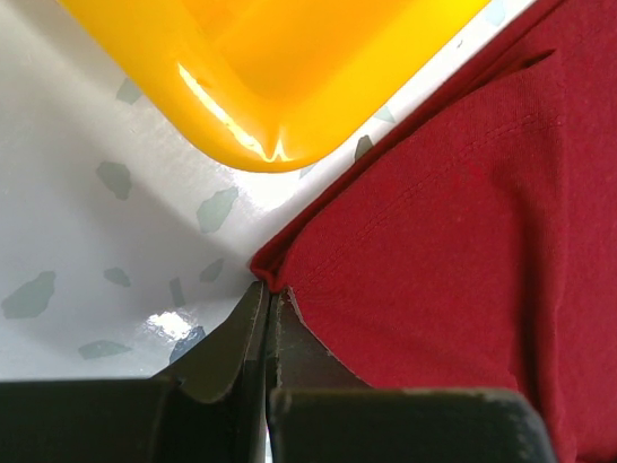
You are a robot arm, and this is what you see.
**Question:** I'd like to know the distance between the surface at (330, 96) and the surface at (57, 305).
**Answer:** Around 0.102 m, point to point.

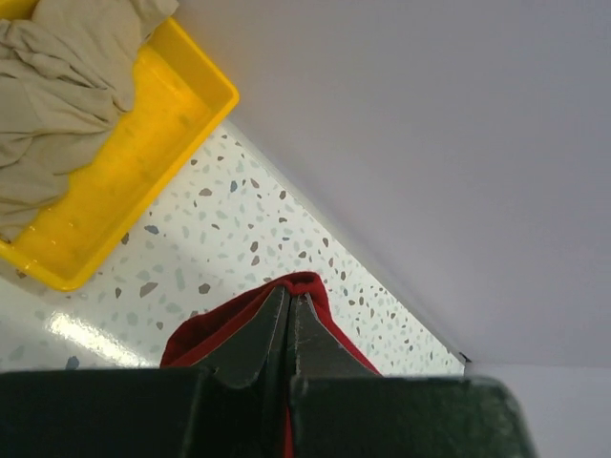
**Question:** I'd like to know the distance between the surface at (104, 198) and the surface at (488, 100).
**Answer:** Around 0.496 m, point to point.

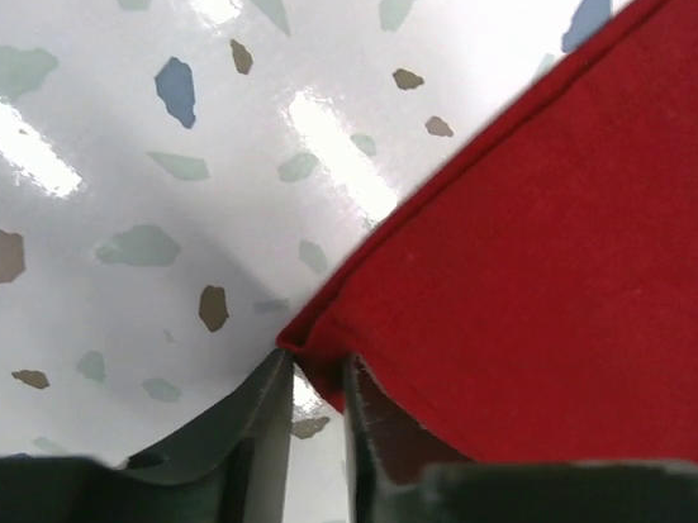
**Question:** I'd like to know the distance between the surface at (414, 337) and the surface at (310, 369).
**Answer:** Around 0.035 m, point to point.

